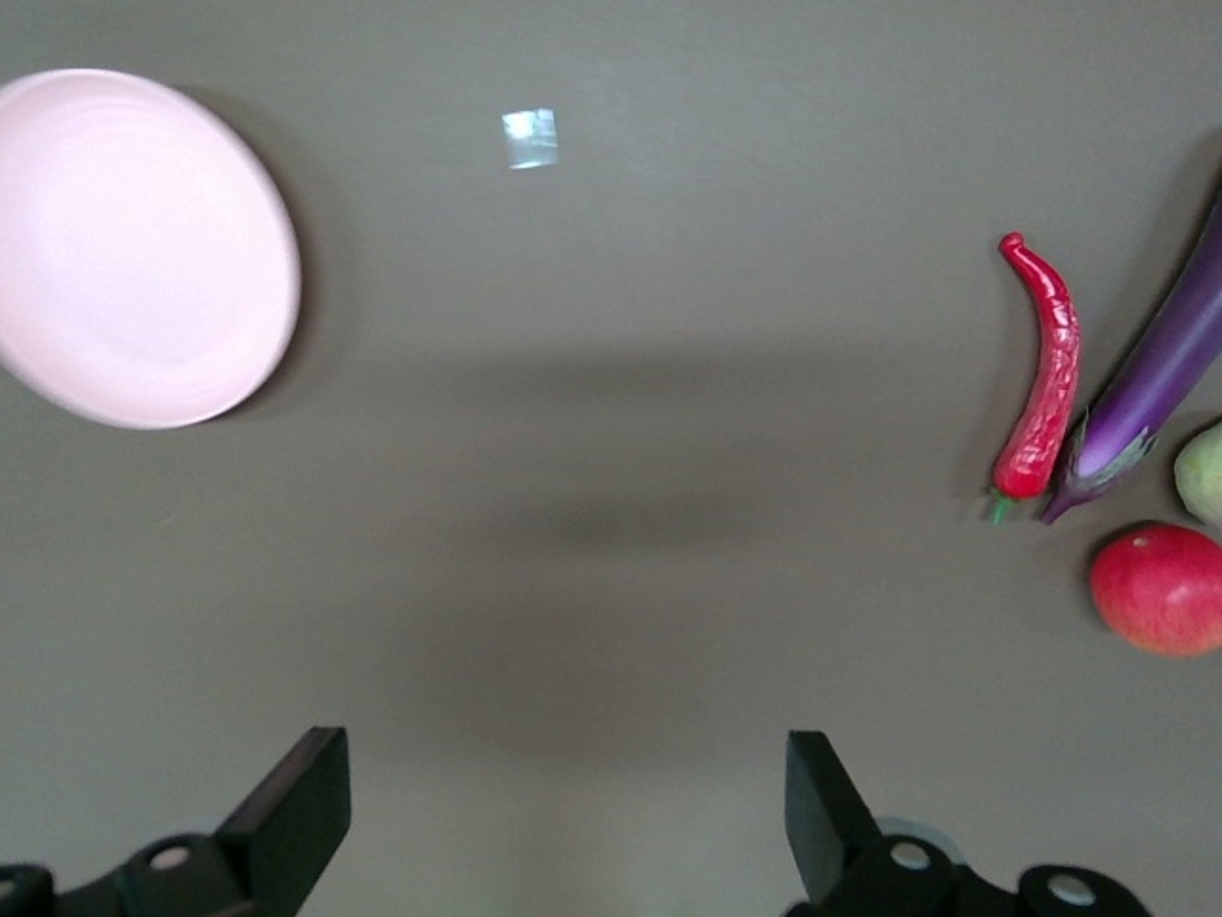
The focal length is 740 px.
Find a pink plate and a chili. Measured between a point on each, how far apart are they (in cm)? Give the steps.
Pink plate: at (134, 251), depth ≈ 44.4 cm
Chili: at (1041, 383), depth ≈ 44.0 cm
Gap in the image plane ≈ 55.2 cm
Depth gap = 44.4 − 44.0 = 0.4 cm
Straight-line distance = √(gap in the image plane² + depth gap²) = √(55.2² + 0.4²) = 55.2 cm
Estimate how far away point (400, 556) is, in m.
0.51
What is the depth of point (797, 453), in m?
0.48
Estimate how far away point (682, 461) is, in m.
0.48
